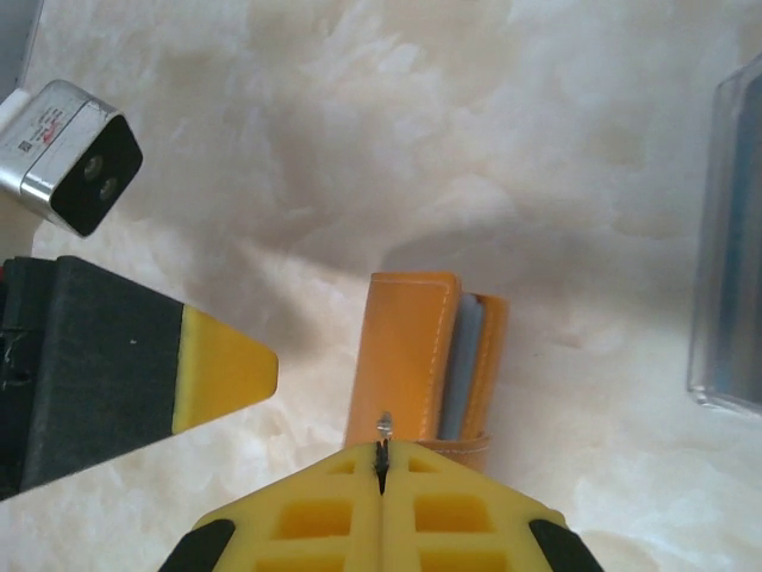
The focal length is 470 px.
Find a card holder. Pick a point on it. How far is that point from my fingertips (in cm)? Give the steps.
Where the fingertips would meet: pixel (384, 468), depth ≈ 9.3 cm
Card holder: pixel (412, 352), depth ≈ 15.3 cm
Ahead = object depth - fingertip depth = 15.3 - 9.3 = 6.0 cm
Right of the fingertips ≈ 1.0 cm
Down from the fingertips ≈ -1.5 cm
Total distance = sqrt(ahead^2 + right^2 + down^2) = sqrt(6.0^2 + 1.0^2 + (-1.5)^2) = 6.3 cm
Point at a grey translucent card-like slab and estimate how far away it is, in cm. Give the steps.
Location: (726, 250)
Opposite edges: (724, 80), (724, 408)
Size in the image = 408 - 80 = 328 px
True size ≈ 10.6 cm
Distance = focal length * true size / size in the image = 470 * 10.6 / 328 = 15.2 cm
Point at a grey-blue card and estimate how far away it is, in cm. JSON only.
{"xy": [461, 358], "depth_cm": 15.7}
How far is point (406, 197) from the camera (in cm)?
20.7
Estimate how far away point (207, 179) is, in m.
0.272
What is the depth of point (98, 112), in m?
0.160
